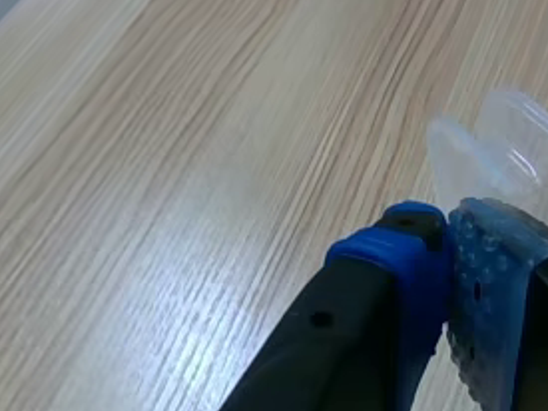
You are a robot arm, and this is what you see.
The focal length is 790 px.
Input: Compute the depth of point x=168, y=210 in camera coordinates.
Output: ~341 millimeters
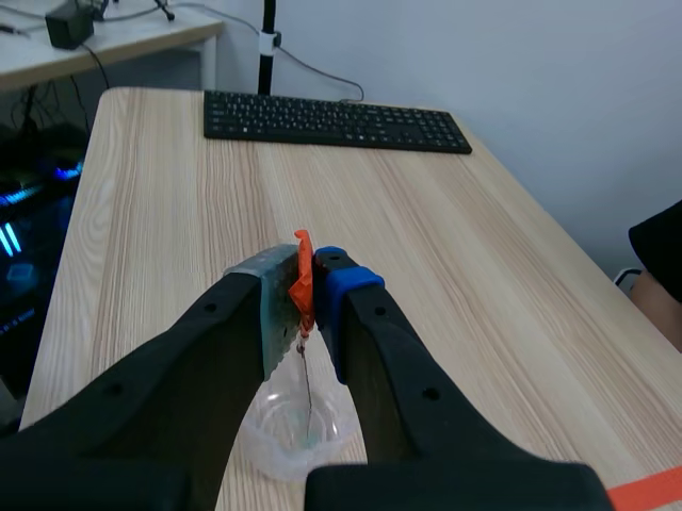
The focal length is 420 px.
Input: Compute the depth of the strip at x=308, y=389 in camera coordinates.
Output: ~334 millimeters
